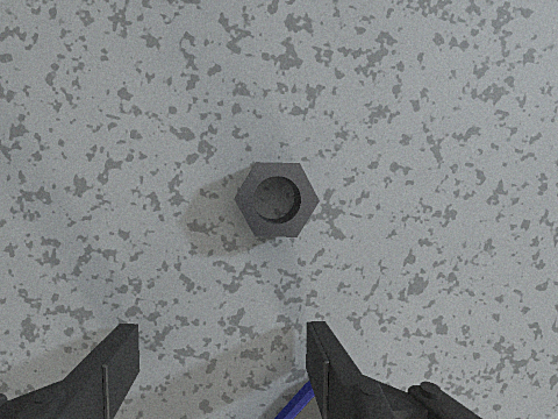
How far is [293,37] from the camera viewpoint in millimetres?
116

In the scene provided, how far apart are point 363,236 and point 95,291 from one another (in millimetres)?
107

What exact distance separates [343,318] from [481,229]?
0.066m

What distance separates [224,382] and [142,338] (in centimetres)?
3.8

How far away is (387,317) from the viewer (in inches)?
5.19

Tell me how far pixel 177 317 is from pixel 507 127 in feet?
0.492

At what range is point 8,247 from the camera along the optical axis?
11.1 centimetres

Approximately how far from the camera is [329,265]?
0.127 metres

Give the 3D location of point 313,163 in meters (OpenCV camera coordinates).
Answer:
(0.013, -0.018, 0.122)

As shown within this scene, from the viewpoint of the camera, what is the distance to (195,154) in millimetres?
116

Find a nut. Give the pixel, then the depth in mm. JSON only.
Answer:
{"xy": [299, 205], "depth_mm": 110}

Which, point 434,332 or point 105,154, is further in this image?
point 434,332

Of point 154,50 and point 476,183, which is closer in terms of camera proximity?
point 154,50

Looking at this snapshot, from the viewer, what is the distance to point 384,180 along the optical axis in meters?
0.126

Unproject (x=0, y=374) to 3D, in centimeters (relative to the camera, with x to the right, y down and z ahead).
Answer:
(-11.0, 6.5, 11.5)

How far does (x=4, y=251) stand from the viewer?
110 millimetres

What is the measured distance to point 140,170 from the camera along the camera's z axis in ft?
0.373
